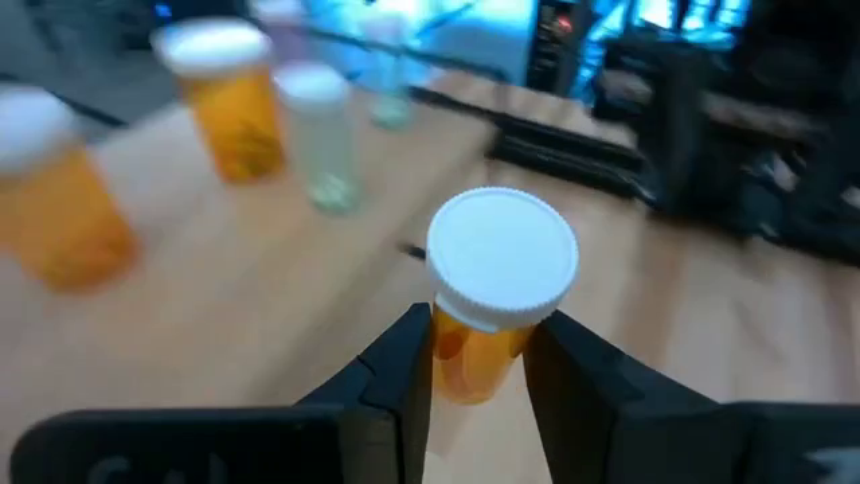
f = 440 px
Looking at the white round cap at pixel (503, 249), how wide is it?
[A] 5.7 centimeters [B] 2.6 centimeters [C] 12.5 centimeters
[B]
